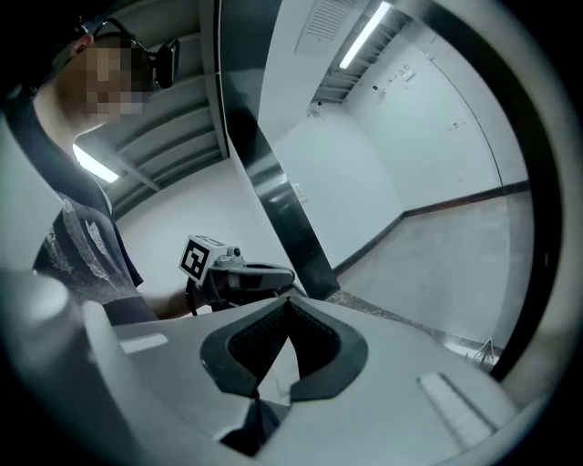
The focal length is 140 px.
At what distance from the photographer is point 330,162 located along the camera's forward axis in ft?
7.71

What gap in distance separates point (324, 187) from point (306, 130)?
4.101 feet

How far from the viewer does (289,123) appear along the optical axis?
2.13 meters

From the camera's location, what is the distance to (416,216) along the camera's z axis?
2.40 meters

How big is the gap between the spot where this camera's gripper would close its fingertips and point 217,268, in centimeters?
13.7

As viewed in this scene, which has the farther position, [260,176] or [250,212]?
[250,212]

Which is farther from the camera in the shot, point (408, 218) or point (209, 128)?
point (408, 218)

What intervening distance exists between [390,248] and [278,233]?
1.89m

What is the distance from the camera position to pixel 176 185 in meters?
2.06

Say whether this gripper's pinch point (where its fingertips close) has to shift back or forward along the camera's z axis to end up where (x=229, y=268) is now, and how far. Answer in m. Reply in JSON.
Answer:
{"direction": "forward", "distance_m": 0.102}

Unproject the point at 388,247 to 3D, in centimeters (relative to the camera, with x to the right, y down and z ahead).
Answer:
(170.1, 29.7, 205.8)

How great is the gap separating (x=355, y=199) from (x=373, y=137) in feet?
6.05

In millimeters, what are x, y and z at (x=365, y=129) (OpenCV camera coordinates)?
(1889, -2478, 2707)

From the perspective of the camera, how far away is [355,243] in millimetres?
2282

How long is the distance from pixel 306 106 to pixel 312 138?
1.957ft

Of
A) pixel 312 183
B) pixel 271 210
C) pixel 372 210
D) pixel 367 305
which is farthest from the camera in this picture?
pixel 372 210

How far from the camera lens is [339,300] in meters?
1.49

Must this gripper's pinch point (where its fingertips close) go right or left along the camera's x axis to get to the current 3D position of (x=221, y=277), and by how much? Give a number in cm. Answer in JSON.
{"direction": "left", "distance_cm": 9.8}

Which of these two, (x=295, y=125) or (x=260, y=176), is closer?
(x=260, y=176)

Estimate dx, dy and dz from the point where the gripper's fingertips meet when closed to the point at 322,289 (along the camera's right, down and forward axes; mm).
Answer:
(421, 708, 1530)

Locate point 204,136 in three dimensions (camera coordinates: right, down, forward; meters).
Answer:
(-1.335, -1.481, 1.724)

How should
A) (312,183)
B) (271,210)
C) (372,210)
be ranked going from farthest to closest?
(372,210) > (312,183) > (271,210)

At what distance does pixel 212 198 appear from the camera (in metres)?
2.20

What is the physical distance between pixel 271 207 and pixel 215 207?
122.0 centimetres

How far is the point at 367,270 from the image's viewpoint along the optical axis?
1792 millimetres

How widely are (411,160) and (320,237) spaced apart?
101.49 inches

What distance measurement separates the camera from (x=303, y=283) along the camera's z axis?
1.59m
